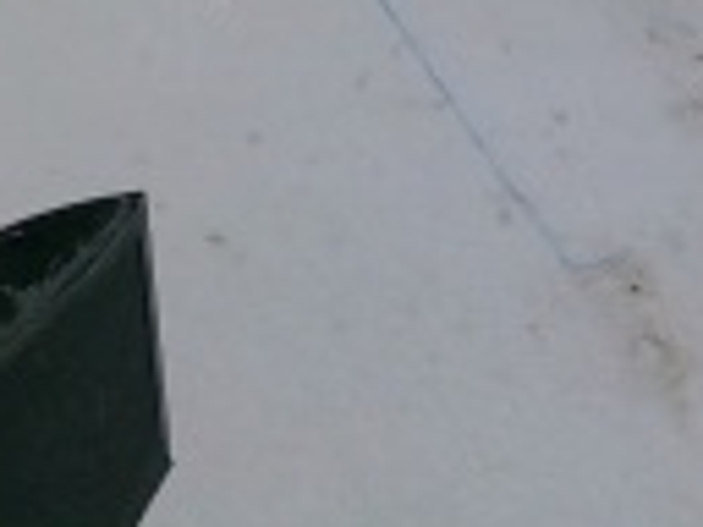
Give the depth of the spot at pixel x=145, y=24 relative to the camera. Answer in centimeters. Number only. 31
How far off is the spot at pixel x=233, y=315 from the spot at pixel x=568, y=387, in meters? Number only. 0.07
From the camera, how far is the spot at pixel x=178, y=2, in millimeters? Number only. 314
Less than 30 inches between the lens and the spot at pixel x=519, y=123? Yep.
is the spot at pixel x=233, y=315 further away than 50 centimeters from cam Nope.
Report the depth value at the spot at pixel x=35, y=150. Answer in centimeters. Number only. 28
